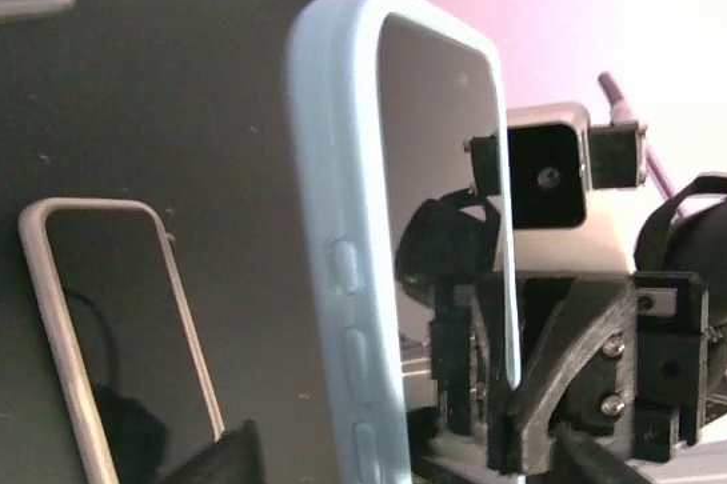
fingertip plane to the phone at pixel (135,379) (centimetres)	14.1
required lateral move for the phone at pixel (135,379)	left
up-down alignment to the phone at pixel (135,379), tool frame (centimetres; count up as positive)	-8.9
